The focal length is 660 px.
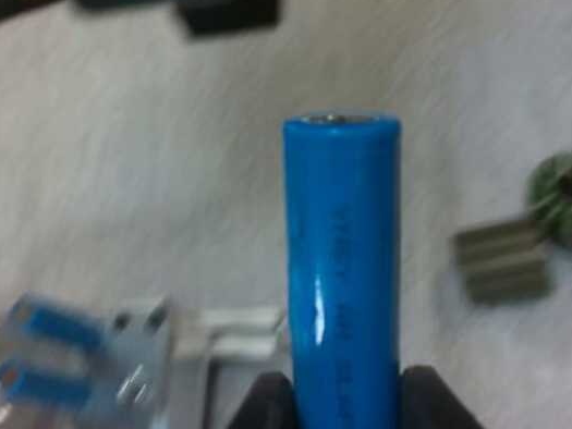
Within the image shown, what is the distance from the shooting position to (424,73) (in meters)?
0.391

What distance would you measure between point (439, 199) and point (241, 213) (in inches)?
4.80

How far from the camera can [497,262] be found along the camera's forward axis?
0.966 ft

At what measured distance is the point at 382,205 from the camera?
7.6 centimetres

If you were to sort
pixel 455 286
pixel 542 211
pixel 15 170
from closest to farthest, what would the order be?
1. pixel 542 211
2. pixel 455 286
3. pixel 15 170

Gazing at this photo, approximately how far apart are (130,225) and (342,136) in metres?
0.382

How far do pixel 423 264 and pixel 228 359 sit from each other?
114 mm

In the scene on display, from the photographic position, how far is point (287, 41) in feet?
1.473

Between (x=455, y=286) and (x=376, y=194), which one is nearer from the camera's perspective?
(x=376, y=194)

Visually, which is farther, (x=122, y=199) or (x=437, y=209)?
(x=122, y=199)

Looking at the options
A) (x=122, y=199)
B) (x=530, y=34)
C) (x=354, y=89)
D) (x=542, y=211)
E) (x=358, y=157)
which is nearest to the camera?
(x=358, y=157)

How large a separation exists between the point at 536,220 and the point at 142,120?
28.8cm

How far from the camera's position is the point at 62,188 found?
48.1 cm

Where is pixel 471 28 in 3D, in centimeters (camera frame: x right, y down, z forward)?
(11.0, -11.0, 39.0)

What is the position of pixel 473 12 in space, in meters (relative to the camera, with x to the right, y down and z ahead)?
(0.112, -0.121, 0.394)

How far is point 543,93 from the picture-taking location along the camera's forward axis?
35.3 centimetres

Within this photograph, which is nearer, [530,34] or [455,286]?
[455,286]

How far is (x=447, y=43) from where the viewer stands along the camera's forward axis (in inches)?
15.46

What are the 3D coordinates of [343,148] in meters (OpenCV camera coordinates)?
(0.006, -0.007, 0.074)

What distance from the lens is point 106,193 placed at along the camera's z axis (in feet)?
1.513

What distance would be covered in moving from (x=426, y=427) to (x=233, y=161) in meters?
0.358

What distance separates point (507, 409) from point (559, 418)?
0.073 ft

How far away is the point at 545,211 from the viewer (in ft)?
0.953
